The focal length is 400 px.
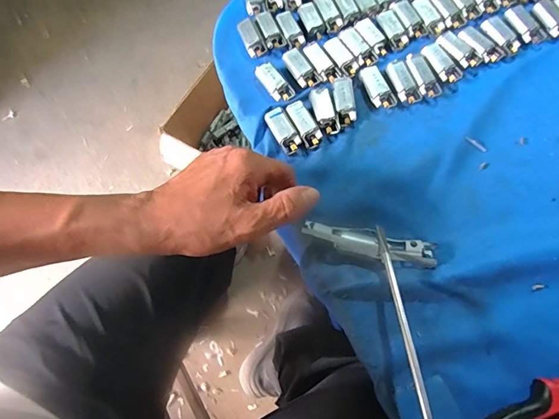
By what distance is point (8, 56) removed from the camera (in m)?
1.29

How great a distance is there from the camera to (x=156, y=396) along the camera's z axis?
1.411 feet

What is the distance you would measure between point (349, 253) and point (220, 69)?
9.14 inches

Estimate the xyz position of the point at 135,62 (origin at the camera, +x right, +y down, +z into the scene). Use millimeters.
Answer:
(-452, -463, 1256)

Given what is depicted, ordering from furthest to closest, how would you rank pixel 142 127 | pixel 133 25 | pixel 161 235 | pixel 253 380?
pixel 133 25, pixel 142 127, pixel 253 380, pixel 161 235

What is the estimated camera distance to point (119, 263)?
473mm

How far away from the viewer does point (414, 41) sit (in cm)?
40.8

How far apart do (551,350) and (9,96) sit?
4.768ft

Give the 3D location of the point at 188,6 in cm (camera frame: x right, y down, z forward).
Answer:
(-29.4, -65.5, 129.2)

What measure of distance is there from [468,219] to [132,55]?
1.22m

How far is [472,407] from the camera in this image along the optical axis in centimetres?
29.1

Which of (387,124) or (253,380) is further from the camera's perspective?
(253,380)

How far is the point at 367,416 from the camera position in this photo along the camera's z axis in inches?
15.86

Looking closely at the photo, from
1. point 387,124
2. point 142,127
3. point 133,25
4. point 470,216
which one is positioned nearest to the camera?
point 470,216

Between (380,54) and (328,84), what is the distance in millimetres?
64

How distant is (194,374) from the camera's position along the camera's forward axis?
2.967ft

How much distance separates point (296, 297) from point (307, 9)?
0.62 metres

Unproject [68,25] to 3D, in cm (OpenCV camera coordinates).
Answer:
(-69.6, -60.8, 132.3)

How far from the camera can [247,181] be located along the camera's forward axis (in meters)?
0.28

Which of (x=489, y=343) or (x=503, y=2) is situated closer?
(x=489, y=343)

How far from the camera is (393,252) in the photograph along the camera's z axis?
32.2cm

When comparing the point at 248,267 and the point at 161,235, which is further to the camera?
the point at 248,267

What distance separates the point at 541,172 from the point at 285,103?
0.24m
